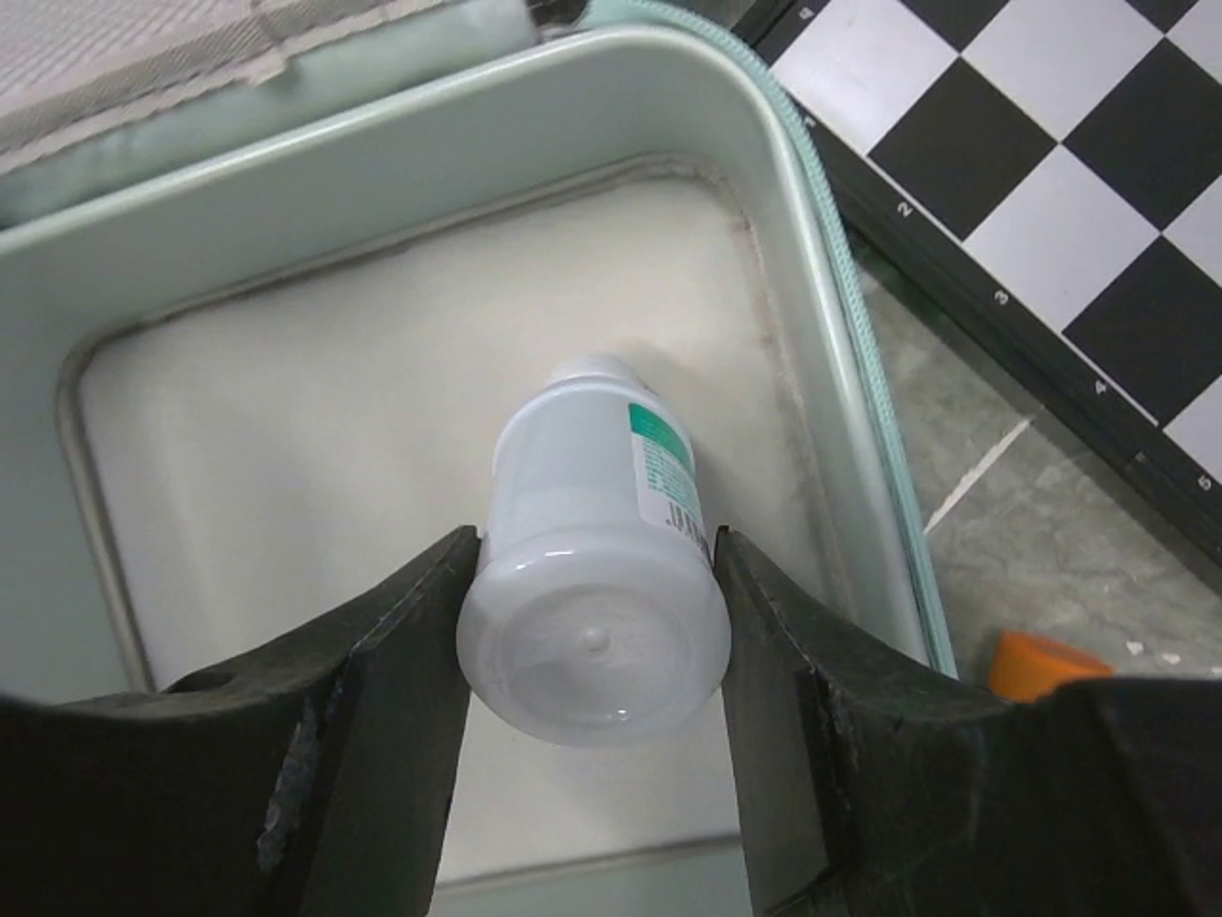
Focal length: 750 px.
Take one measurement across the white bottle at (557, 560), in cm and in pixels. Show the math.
Real span ≈ 4.0 cm
Edges: (477, 578), (703, 529)
Span in the image = √((703 - 477)² + (578 - 529)²) = 231 px
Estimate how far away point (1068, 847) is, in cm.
3.5
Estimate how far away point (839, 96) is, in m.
0.201
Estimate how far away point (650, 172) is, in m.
0.223
